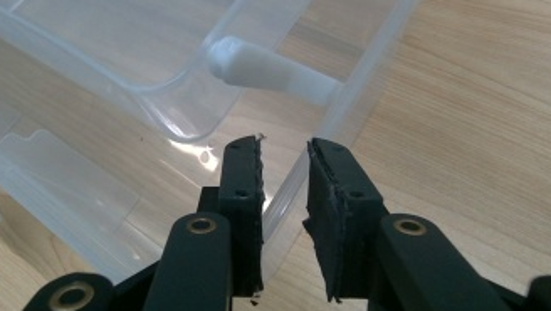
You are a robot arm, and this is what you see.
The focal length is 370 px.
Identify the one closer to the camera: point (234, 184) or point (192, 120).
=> point (234, 184)
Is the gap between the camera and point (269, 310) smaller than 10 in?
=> yes
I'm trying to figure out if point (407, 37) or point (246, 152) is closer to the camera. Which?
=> point (246, 152)
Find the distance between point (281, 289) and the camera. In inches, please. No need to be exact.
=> 8
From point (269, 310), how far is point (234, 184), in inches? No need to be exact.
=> 5
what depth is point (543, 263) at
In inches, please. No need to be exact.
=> 7
